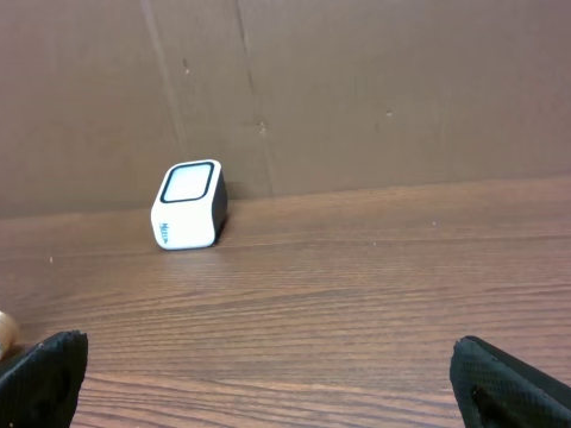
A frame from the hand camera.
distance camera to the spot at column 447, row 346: 31.8cm
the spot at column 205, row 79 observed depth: 59.4cm
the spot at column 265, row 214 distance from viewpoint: 59.9cm
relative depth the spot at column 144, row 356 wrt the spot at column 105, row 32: -22.8cm
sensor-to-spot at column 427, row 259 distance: 42.8cm
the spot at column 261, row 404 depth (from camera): 29.5cm
